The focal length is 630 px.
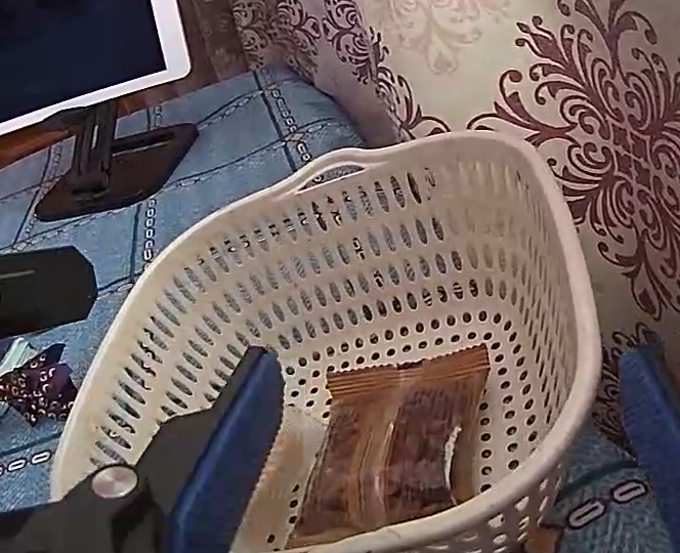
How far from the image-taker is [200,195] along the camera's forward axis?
0.463m

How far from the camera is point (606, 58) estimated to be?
7.51 inches

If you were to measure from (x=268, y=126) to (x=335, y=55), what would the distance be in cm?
8.2

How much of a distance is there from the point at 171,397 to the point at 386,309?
97 mm

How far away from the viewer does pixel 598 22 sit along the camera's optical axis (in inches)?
7.15

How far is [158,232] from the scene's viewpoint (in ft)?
1.417

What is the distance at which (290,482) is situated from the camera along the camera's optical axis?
213mm

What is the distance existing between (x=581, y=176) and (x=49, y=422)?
0.278 meters

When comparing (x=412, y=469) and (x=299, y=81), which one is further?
(x=299, y=81)

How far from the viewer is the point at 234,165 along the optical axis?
1.605 feet

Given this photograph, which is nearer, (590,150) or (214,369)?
(590,150)

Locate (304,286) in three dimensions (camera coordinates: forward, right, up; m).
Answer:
(0.270, -0.015, -0.004)

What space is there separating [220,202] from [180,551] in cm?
38.3

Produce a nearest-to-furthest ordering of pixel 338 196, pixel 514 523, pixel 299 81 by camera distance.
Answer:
1. pixel 514 523
2. pixel 338 196
3. pixel 299 81

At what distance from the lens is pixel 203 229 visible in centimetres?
26.1

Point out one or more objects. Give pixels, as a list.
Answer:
- basket (559, 274)

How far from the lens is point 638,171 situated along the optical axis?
0.204m

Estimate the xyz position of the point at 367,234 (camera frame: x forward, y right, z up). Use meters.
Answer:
(0.256, 0.011, 0.017)
